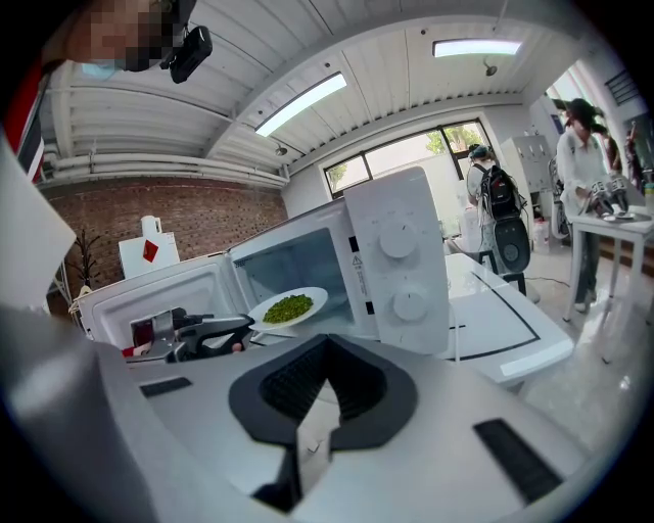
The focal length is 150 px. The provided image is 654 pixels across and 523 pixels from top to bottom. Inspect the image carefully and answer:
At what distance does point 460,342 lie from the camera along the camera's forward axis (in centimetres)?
17.5

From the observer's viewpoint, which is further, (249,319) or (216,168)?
(216,168)

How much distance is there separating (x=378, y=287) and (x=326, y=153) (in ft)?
10.795

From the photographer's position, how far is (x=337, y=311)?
32.0 cm

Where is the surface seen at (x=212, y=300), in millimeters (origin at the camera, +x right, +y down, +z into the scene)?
(-254, 97, 293)

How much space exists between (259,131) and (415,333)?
2201 millimetres

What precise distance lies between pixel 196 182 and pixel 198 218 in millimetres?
577

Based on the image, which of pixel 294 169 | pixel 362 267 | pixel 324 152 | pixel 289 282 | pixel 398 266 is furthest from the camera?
pixel 294 169

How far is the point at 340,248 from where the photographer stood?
0.221 meters

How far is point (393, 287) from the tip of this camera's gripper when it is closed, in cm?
10.6

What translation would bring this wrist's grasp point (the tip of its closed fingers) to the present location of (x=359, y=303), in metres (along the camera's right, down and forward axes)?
(0.058, 0.018, 0.122)

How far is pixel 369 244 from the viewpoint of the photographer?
17.0cm

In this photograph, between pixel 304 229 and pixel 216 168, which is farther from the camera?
pixel 216 168

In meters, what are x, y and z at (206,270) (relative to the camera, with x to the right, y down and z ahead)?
(-0.264, 0.028, 0.293)

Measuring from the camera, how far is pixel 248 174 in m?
2.375

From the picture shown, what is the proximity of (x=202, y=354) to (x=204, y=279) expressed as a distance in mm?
181

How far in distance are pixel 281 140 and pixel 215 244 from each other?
1.988 meters

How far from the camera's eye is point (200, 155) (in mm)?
1692

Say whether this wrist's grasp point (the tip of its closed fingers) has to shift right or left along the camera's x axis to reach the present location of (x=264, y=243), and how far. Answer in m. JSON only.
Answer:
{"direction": "left", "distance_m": 0.112}

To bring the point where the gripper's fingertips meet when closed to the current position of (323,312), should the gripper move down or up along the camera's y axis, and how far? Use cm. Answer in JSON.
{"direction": "down", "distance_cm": 6.9}

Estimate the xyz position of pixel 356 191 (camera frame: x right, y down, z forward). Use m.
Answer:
(0.033, -0.073, 0.162)

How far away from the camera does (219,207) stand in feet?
6.811

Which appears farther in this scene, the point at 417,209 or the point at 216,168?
the point at 216,168

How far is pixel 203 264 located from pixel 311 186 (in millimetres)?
3264

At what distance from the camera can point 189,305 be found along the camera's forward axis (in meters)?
0.250

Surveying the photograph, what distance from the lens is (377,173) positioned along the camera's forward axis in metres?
2.735

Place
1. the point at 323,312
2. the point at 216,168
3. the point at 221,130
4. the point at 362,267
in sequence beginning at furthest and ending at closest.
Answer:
the point at 216,168, the point at 221,130, the point at 323,312, the point at 362,267
